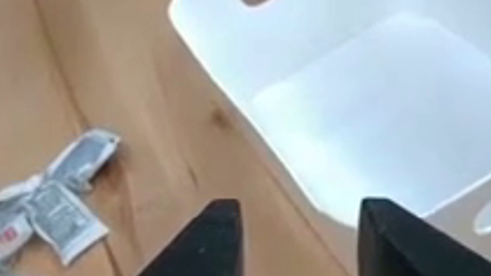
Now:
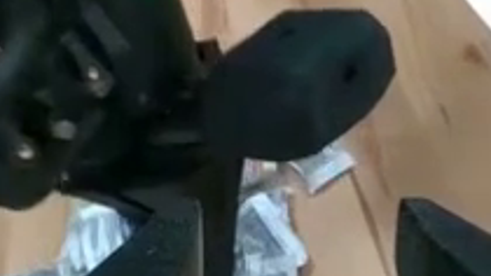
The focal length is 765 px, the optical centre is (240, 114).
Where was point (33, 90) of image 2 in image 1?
moved
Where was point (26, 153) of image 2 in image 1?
moved
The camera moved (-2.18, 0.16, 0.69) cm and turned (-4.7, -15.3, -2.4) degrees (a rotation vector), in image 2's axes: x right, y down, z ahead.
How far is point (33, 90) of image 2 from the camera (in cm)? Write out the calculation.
Match in image 1: it moved, so can't triangulate
Depth ~ 23.4 cm
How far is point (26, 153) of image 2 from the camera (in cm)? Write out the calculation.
Match in image 1: it moved, so can't triangulate
Depth ~ 23.7 cm
